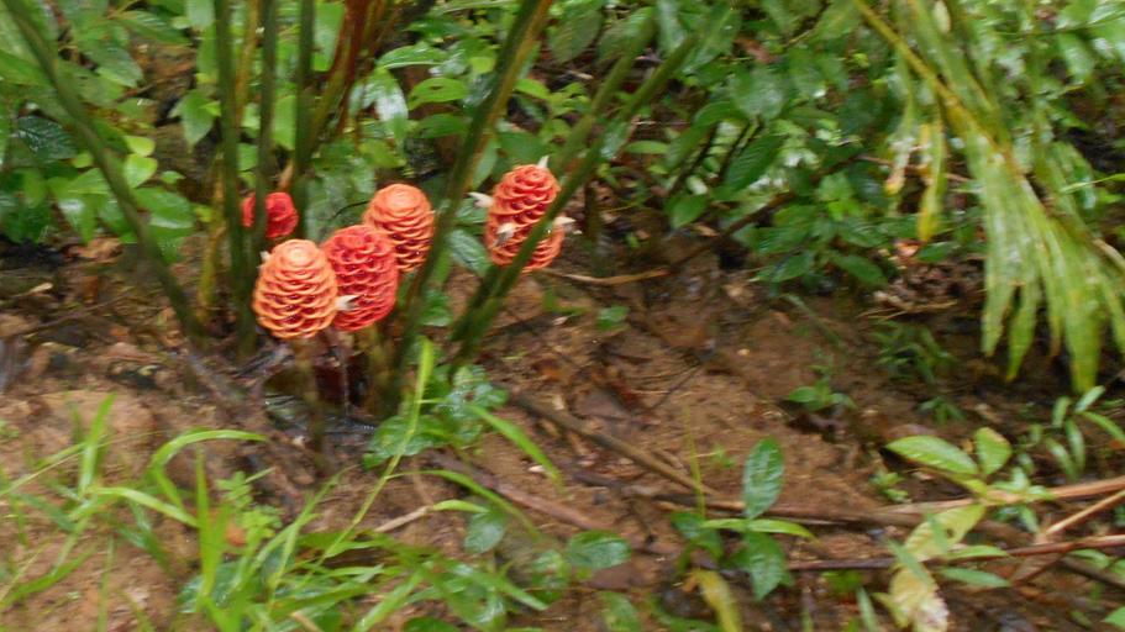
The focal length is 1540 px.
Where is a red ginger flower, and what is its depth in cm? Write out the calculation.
Position in the image: (362, 274)
Edge pixels: (359, 225), (364, 326)
Span in pixels = sqrt((364 - 359)^2 + (326 - 225)^2) = 101 px
Real span ≈ 8.8 cm
Distance = focal length * real span / span in pixels = 1540 * 8.8 / 101 = 134.2 cm
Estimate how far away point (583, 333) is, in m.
1.763
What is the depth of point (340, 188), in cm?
146.2
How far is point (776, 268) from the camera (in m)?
1.781
